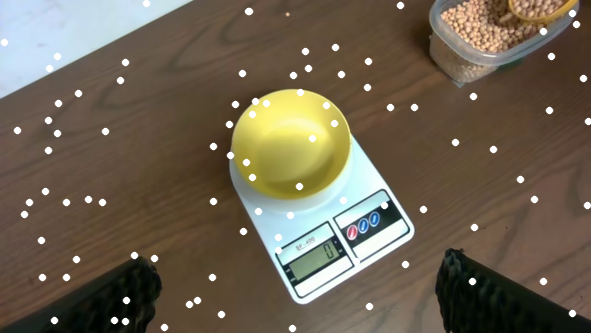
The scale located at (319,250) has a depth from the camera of 32.4 cm.
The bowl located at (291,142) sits 25.1 cm from the gripper's fingertips.
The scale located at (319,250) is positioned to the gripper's right.
